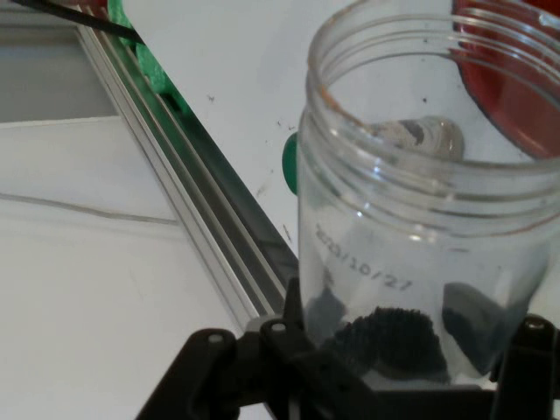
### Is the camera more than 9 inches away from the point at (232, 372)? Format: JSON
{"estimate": false}

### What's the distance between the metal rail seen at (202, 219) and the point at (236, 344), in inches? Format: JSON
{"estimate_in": 20.9}

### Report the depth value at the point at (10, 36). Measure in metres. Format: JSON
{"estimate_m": 0.975}

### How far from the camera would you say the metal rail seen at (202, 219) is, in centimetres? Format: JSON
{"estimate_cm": 65.9}

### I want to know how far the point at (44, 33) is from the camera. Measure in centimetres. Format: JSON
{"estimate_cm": 101.0}

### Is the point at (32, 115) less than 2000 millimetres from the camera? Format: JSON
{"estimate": true}

